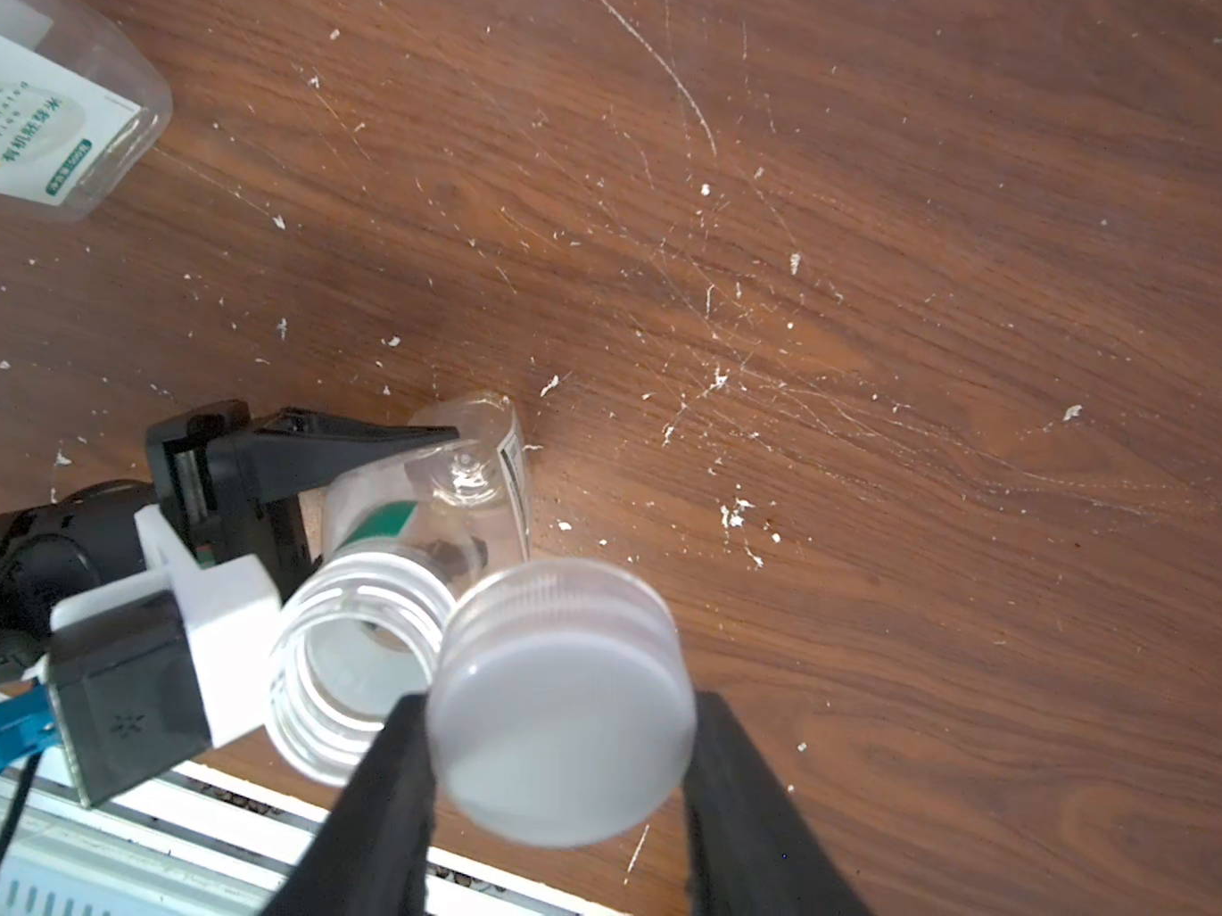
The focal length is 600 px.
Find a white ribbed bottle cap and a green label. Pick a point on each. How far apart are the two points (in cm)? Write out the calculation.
White ribbed bottle cap: at (560, 702), depth: about 8.6 cm
Green label: at (84, 144), depth: about 26.2 cm
Gap across the image: about 24.6 cm
Depth gap = 26.2 - 8.6 = 17.6 cm
Straight-line distance = sqrt(gap across the image^2 + depth gap^2) = sqrt(24.6^2 + 17.6^2) = 30.2 cm
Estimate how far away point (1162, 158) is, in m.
0.313
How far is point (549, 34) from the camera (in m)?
0.301
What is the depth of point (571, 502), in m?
0.322
